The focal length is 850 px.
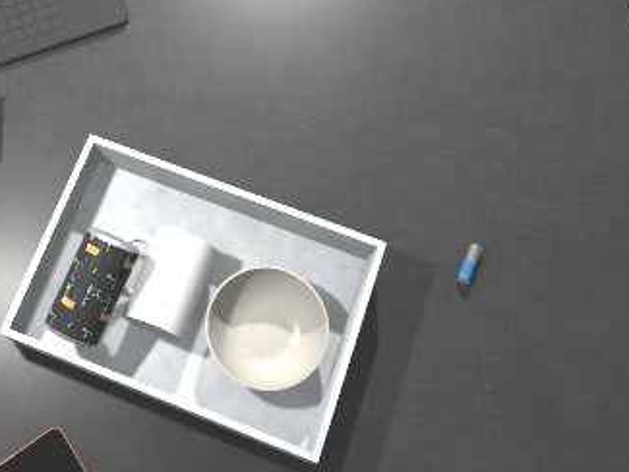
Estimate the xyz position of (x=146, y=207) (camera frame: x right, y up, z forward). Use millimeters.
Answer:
(-215, 34, 1073)

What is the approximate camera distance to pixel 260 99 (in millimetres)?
1135

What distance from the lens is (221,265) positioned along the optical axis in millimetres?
1069

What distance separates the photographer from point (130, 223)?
1065mm

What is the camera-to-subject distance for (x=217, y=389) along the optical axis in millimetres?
1032

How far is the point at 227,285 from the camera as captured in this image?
1.02 meters

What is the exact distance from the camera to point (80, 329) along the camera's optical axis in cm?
92.2

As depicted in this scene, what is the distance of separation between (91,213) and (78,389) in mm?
217

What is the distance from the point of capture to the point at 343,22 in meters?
1.18

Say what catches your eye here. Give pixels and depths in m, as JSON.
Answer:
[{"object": "bowl", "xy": [266, 327], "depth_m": 1.054}]

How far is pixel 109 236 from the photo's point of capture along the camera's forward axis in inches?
36.81

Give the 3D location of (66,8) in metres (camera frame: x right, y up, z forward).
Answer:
(-0.341, 0.313, 1.117)
